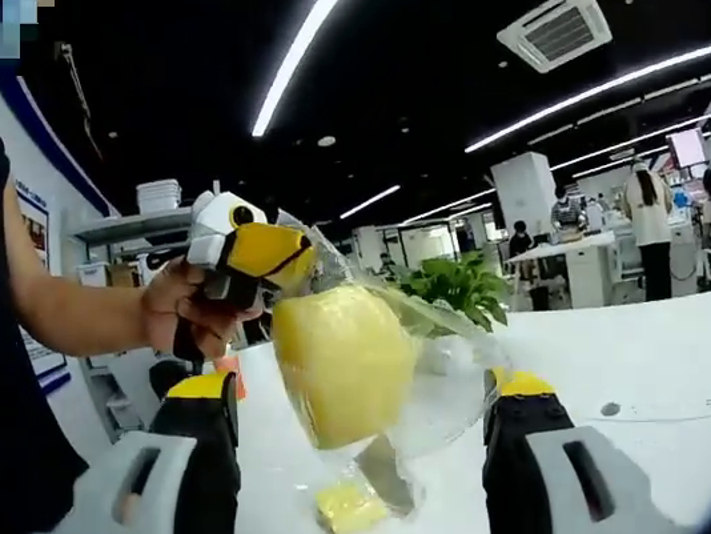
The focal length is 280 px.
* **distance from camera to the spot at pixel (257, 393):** 83.3 centimeters
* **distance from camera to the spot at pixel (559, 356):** 54.9 centimeters
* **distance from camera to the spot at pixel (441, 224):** 534.6 centimeters
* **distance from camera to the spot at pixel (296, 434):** 55.1 centimeters
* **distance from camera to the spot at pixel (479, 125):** 327.2 centimeters
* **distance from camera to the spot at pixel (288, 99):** 229.1 centimeters
